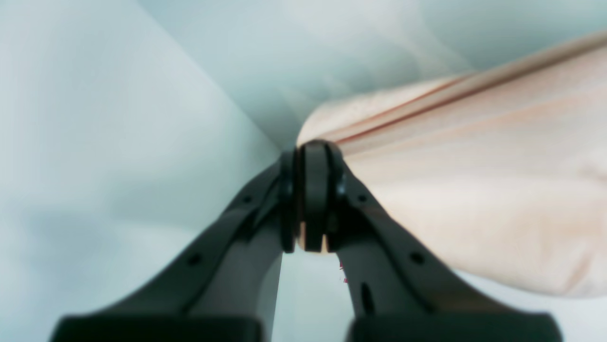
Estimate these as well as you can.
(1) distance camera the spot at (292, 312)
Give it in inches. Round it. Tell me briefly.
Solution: The estimated depth of the spot at (292, 312) from the camera is 20 in.
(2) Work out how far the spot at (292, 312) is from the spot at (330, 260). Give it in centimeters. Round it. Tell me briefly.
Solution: Taking depth into account, the spot at (292, 312) and the spot at (330, 260) are 13 cm apart.
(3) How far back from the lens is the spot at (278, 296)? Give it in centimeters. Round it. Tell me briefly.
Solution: Seen from the camera, the spot at (278, 296) lies at a depth of 55 cm.
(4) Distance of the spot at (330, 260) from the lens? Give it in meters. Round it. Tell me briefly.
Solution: Measured from the camera, the spot at (330, 260) is 0.53 m away.
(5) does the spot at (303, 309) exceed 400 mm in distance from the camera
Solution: Yes.
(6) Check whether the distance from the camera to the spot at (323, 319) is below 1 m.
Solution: Yes.
